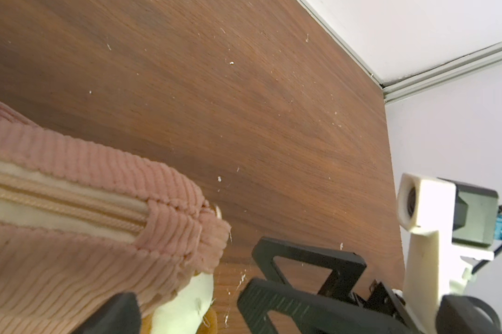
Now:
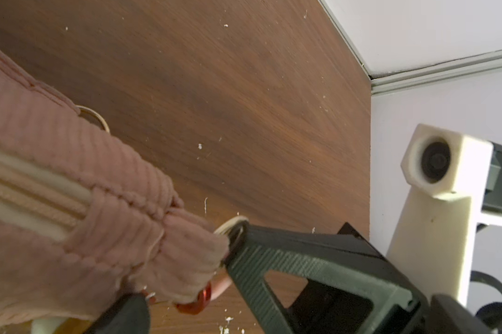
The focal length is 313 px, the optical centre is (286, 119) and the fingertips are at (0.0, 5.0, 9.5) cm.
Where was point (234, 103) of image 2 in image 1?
[248, 134]
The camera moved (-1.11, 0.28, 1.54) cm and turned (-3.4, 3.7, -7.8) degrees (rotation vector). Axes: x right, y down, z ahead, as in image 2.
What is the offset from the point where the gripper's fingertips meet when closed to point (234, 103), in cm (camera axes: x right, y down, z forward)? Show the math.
In image 1: (248, 134)
Lens distortion: small
With the camera's turn undone = (248, 134) rotated by (3.4, -3.7, 7.8) degrees = (227, 109)
Disparity in x = 227 - 234 = -7 px, too small to triangulate
Estimated depth: about 34.5 cm
Right of the camera: about -5.8 cm
Down from the camera: about -1.6 cm
Offset = (right, down, depth) - fingertips = (-5.8, -1.6, 34.5) - (0.0, 5.0, 9.5) = (-5.8, -6.6, 25.0) cm
Between the fingers? no
